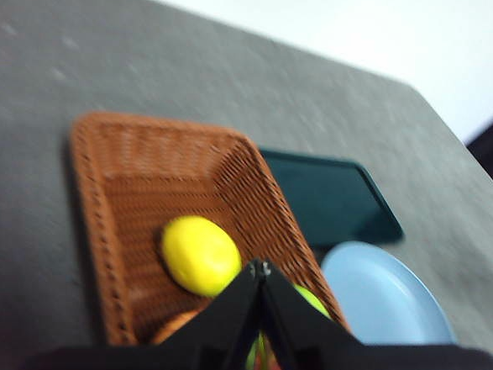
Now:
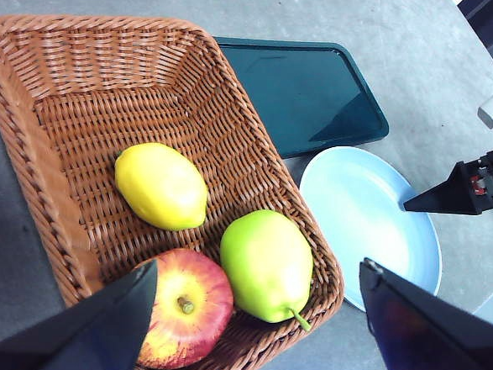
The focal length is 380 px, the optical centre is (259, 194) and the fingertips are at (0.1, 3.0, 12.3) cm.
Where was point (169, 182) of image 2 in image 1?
[210, 250]
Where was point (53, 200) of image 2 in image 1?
[114, 252]
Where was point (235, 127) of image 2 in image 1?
[267, 214]
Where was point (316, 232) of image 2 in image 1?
[337, 312]
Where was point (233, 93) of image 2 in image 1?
[269, 187]
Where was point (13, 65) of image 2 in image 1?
[98, 149]
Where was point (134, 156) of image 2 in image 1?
[183, 226]
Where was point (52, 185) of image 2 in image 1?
[113, 241]
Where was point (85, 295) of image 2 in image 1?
[127, 336]
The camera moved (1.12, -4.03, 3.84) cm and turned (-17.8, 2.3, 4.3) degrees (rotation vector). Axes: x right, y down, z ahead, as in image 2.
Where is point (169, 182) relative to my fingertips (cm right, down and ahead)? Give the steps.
In image 1: (210, 250)
Lens distortion: small
With the camera's turn undone = (210, 250) rotated by (17.8, -2.3, -4.3) degrees = (194, 135)
Disparity in y = 135 - 182 = -47 px
Pixels from centre = 135 - 194 = -59 px
Depth = (focal length * move down - pixels from centre * move ahead) / disparity = (380 * (-4.03) - (-59) * 3.84) / (-47) = (-1531.4 - (-226.56)) / (-47) = -1304.84 / (-47) = 27.8 cm
Right of the camera = (x - centre x) * depth / focal length = (169 - 259) * 27.8 / 380 = -6.6 cm
Down from the camera = (y - centre y) * depth / focal length = (182 - 194) * 27.8 / 380 = -0.9 cm
From the fingertips = (right, down, depth) - fingertips = (-6.6, -0.9, 27.8) - (0.1, 3.0, 12.3) = (-6.7, -3.9, 15.5) cm
Between the fingers? no
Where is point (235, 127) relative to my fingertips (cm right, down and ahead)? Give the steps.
In image 1: (267, 214)
Lens distortion: small
With the camera's turn undone = (267, 214) rotated by (17.8, -2.3, -4.3) degrees = (249, 94)
Disparity in y = 94 - 127 = -33 px
Pixels from centre = 94 - 194 = -100 px
Depth = (focal length * move down - pixels from centre * move ahead) / disparity = (380 * (-4.03) - (-100) * 3.84) / (-33) = (-1531.4 - (-384)) / (-33) = -1147.4 / (-33) = 34.8 cm
Right of the camera = (x - centre x) * depth / focal length = (235 - 259) * 34.8 / 380 = -2.2 cm
Down from the camera = (y - centre y) * depth / focal length = (127 - 194) * 34.8 / 380 = -6.1 cm
From the fingertips = (right, down, depth) - fingertips = (-2.2, -6.1, 34.8) - (0.1, 3.0, 12.3) = (-2.3, -9.1, 22.5) cm
Between the fingers? no
